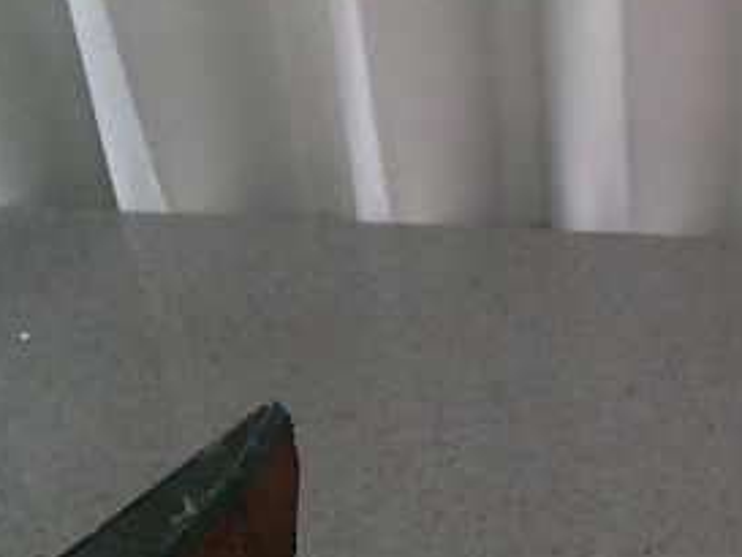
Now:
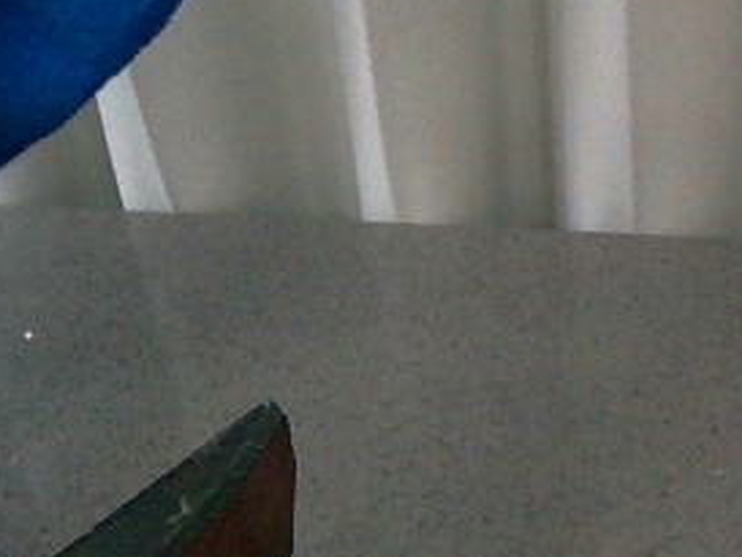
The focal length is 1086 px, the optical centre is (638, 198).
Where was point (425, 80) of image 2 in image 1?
[420, 79]
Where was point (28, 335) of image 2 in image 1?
[24, 336]
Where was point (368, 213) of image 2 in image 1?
[363, 213]
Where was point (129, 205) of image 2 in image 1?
[124, 206]
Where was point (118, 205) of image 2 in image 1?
[113, 205]
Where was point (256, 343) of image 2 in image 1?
[252, 343]
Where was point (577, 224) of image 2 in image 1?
[573, 223]
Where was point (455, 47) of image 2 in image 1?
[450, 46]
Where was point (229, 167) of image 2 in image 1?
[225, 166]
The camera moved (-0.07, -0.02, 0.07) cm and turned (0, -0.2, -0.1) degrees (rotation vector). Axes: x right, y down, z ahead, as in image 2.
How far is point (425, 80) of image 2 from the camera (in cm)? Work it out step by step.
Same point in image 1: (420, 79)
Lens distortion: small
Corrected for the turn = (420, 79) rotated by (0, 0.2, 0.1) degrees = (424, 79)
Disparity in x = 424 − 425 = -1 px, too small to triangulate
Depth ≈ 68.1 cm
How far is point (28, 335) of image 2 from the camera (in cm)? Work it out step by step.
Same point in image 1: (24, 336)
Lens distortion: small
Corrected for the turn = (24, 336) rotated by (0, 0.2, 0.1) degrees = (29, 335)
Disparity in x = 29 − 28 = 1 px, too small to triangulate
Depth ≈ 61.4 cm
